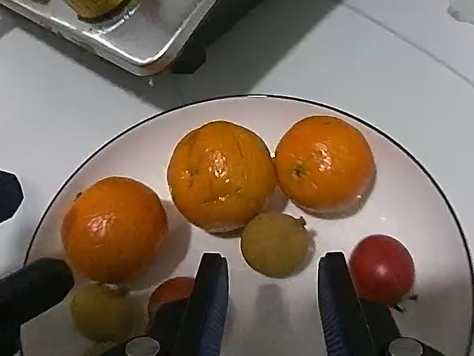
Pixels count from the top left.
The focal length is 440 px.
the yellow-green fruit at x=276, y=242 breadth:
1.1 inches.
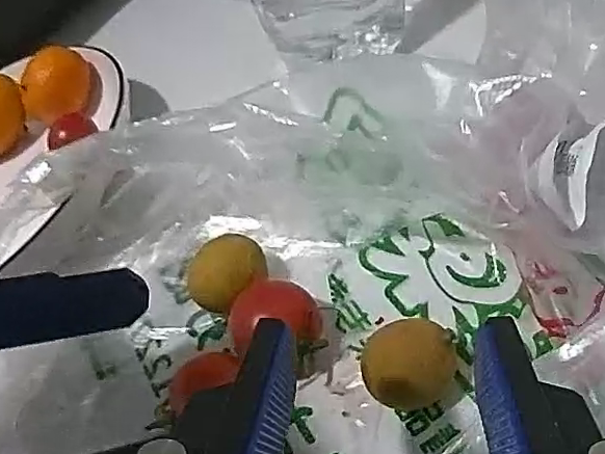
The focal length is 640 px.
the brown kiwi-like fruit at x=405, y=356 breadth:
1.0 inches.
